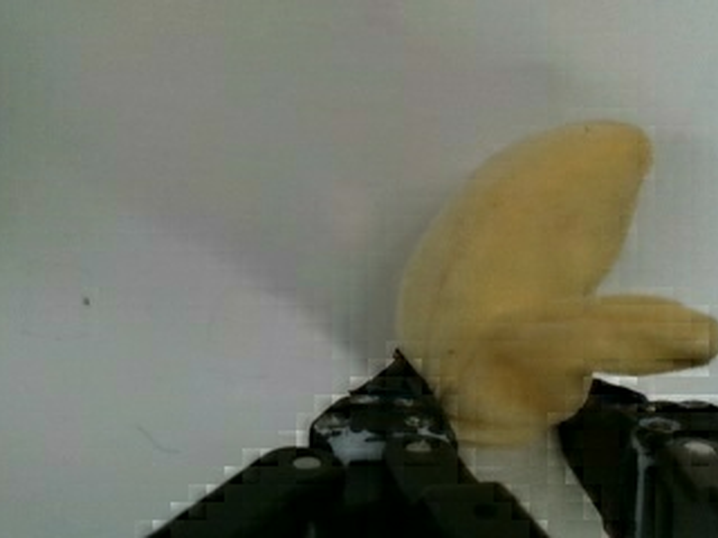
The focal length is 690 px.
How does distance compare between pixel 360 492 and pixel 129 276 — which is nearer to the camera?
pixel 360 492

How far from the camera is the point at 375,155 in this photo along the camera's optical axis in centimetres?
18.1

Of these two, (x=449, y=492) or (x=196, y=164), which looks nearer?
(x=449, y=492)

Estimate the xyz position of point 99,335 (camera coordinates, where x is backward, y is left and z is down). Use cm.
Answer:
(-17.7, 6.6, 1.7)

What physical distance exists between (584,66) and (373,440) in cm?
12.0

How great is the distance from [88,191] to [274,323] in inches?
2.34

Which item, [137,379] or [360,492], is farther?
[137,379]

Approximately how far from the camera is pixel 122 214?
7.05 inches

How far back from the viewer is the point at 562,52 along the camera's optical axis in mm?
184

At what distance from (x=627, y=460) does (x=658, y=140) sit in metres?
0.09

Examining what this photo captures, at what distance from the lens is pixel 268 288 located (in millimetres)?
179

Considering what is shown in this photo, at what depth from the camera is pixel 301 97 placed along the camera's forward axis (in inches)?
7.17

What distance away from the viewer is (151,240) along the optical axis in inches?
7.04

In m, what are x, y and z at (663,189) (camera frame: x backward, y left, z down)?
(-0.182, -0.079, -0.021)

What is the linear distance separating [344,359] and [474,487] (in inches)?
3.44

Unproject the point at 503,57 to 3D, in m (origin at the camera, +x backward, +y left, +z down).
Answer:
(-0.183, -0.038, -0.056)

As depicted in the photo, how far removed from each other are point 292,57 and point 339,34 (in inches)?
0.55

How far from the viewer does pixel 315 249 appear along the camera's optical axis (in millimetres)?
180

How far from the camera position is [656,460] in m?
0.12

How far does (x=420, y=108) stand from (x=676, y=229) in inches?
2.89

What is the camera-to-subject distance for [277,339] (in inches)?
7.01
